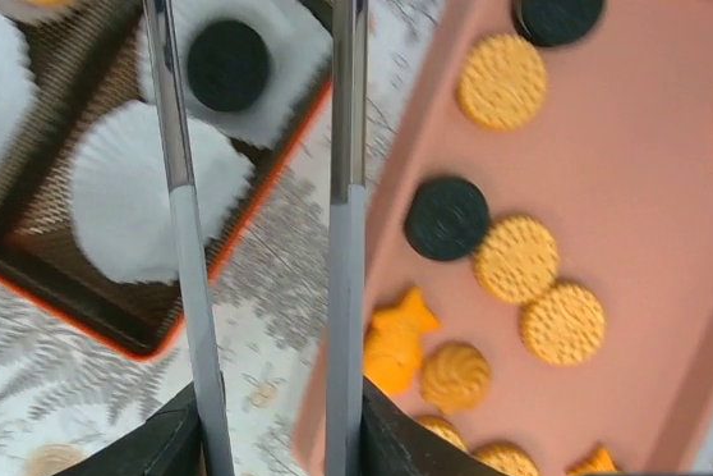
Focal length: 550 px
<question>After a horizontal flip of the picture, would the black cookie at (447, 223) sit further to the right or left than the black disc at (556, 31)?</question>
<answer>right</answer>
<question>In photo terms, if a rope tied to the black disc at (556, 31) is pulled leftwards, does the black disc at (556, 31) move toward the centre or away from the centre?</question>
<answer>toward the centre</answer>
